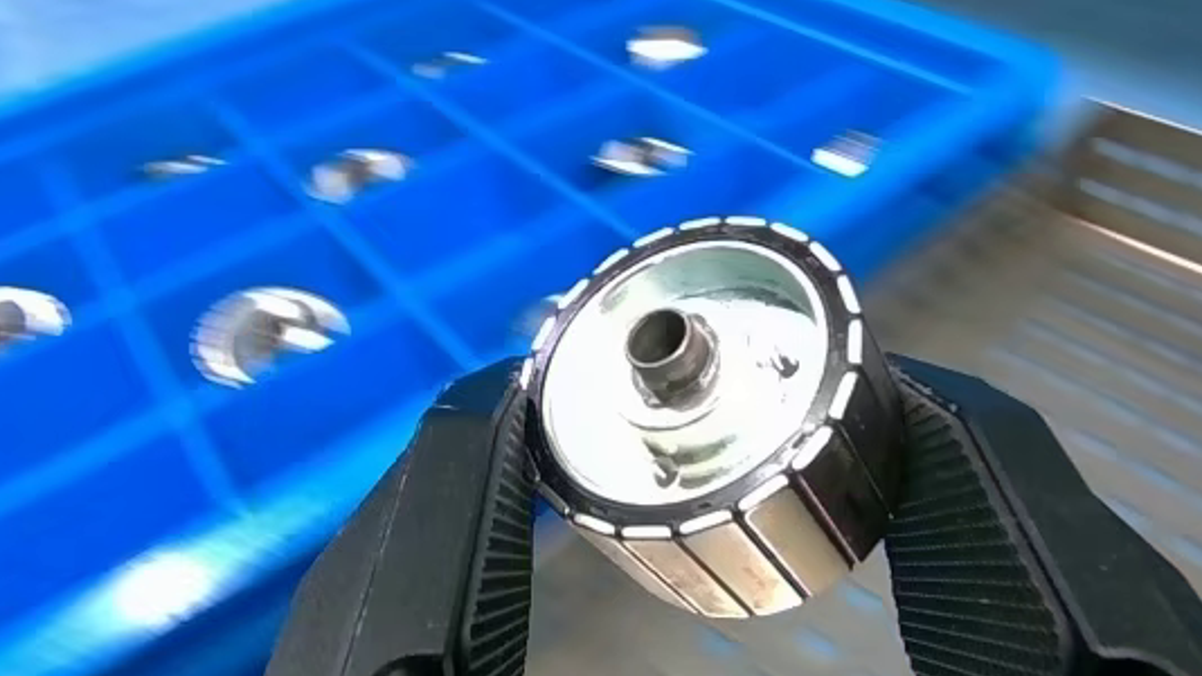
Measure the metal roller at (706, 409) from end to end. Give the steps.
Physical span ≈ 4.1 cm
Opposite edges: (636, 242), (789, 606)
Span in the image = sqrt((789 - 636)^2 + (606 - 242)^2) = 395 px
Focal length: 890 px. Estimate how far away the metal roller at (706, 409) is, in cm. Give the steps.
Depth = focal length * physical span / span in the image = 890 * 4.1 / 395 = 9.2 cm
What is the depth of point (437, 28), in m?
0.364
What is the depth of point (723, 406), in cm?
8.3
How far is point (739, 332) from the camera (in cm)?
8.9
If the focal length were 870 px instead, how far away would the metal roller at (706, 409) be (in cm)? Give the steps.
Depth = focal length * physical span / span in the image = 870 * 4.1 / 395 = 9.0 cm
